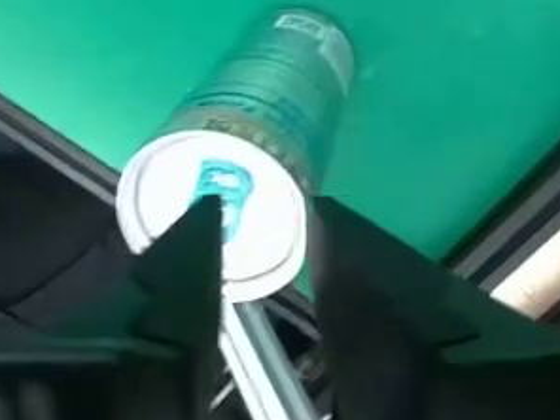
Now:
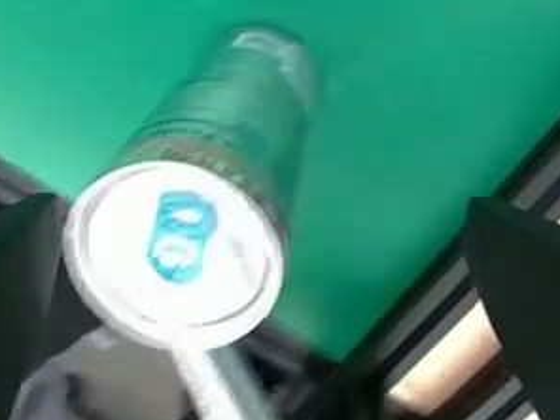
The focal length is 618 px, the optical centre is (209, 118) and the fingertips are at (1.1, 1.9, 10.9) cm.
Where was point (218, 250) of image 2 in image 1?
[253, 214]
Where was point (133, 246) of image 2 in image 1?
[176, 205]
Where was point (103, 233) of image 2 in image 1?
[152, 194]
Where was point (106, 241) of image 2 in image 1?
[155, 201]
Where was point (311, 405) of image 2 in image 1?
[328, 377]
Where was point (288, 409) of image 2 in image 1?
[311, 377]
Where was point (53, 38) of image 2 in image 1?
[107, 14]
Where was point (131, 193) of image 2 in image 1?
[176, 158]
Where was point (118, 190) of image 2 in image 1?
[164, 154]
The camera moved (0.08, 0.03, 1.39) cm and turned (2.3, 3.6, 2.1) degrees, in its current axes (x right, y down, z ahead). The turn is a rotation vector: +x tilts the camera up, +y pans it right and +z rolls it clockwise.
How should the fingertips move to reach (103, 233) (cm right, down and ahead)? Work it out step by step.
In image 1: (152, 194)
Lens distortion: small, but the parallax is too slight for a reliable depth
Estimated depth ~ 16.2 cm
Right of the camera = (x - centre x) * depth / focal length = (103 - 209) * 16.2 / 618 = -2.8 cm
Down from the camera = (y - centre y) * depth / focal length = (233 - 118) * 16.2 / 618 = 3.0 cm
Offset = (right, down, depth) - fingertips = (-2.8, 3.0, 16.2) - (1.1, 1.9, 10.9) = (-3.9, 1.1, 5.3) cm
Would the fingertips close on that exact spot? no
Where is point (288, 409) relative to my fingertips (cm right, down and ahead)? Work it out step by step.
In image 1: (311, 377)
Lens distortion: small
With the camera's turn undone = (311, 377) rotated by (-2.3, -3.6, -2.1) degrees = (283, 401)
Parallax in y = 401 - 409 = -8 px, too small to triangulate
Estimated depth ~ 30.7 cm
Right of the camera = (x - centre x) * depth / focal length = (288 - 209) * 30.7 / 618 = 3.9 cm
Down from the camera = (y - centre y) * depth / focal length = (409 - 118) * 30.7 / 618 = 14.5 cm
Offset = (right, down, depth) - fingertips = (3.9, 14.5, 30.7) - (1.1, 1.9, 10.9) = (2.8, 12.6, 19.8) cm
Would the fingertips close on that exact spot? no
